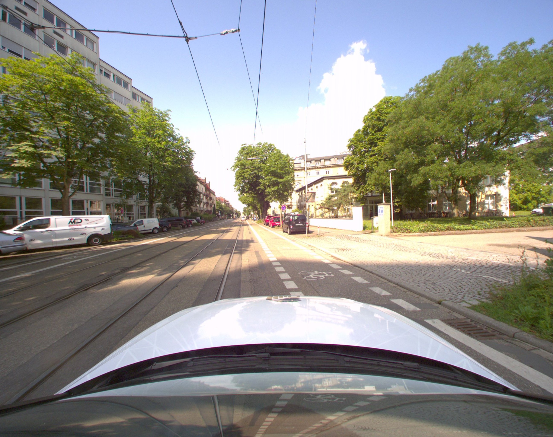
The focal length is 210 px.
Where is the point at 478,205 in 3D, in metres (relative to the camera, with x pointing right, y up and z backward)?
(29.18, 1.71, -30.45)

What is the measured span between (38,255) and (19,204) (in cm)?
1998

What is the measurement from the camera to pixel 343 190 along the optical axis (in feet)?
96.8

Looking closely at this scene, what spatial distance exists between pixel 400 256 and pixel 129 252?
11.6 metres

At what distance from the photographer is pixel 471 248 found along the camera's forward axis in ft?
26.4

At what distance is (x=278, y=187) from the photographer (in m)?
25.1

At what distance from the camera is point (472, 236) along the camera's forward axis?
1155 cm

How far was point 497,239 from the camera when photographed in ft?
33.3

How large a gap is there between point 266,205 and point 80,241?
3186 centimetres

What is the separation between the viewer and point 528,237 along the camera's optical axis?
3.88 metres

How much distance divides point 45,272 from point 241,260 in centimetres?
585

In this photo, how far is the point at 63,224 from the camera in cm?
1219

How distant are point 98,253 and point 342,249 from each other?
11.5 meters

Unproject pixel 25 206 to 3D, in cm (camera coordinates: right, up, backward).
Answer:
(-2567, 112, -2086)

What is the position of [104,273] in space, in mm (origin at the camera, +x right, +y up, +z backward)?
(-5055, -1585, -5930)

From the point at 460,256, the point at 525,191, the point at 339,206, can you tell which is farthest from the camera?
the point at 525,191

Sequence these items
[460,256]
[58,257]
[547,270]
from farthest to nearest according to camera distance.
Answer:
1. [58,257]
2. [460,256]
3. [547,270]

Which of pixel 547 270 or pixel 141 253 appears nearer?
pixel 547 270

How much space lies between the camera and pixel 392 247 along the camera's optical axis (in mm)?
9296

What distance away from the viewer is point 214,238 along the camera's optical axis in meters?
15.7

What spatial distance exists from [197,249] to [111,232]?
321 inches

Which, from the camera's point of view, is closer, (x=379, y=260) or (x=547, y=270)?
(x=547, y=270)
